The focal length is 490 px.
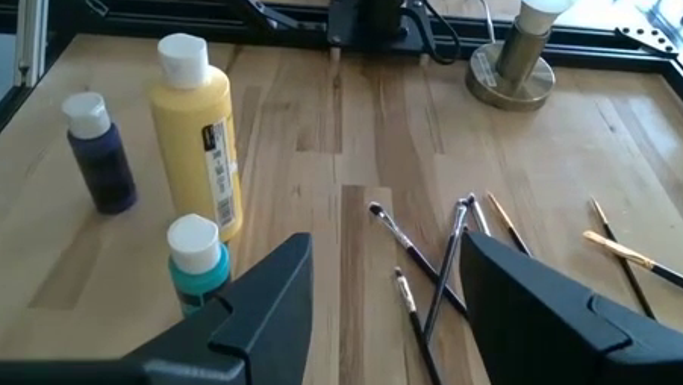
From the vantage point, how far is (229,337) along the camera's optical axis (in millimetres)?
63

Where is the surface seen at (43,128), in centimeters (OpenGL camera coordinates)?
(-28.0, 6.1, -46.0)

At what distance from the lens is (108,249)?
37.6 cm

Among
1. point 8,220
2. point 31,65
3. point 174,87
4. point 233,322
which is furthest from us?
point 31,65

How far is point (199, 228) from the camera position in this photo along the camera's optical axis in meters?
0.272

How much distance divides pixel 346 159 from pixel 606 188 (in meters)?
0.247

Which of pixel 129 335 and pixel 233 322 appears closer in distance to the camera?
pixel 233 322

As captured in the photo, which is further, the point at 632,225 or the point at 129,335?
the point at 632,225

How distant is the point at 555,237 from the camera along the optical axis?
414mm

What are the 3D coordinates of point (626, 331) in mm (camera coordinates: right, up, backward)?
(37, -18, -64)

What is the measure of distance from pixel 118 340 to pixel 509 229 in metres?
0.308

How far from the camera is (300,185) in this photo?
43.4 centimetres

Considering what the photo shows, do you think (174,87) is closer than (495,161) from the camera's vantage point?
Yes

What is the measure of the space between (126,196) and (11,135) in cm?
15.4

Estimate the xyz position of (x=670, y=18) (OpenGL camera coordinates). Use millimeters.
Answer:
(1793, 946, -2577)

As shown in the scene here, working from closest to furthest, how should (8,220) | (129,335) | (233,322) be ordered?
(233,322) < (129,335) < (8,220)

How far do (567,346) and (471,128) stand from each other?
461 millimetres

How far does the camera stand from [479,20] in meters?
0.630

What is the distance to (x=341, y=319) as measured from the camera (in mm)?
351

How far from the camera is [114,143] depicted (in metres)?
0.358

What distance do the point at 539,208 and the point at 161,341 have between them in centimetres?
42.3

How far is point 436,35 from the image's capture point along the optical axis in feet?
1.983

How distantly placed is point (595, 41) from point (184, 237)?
0.597 m
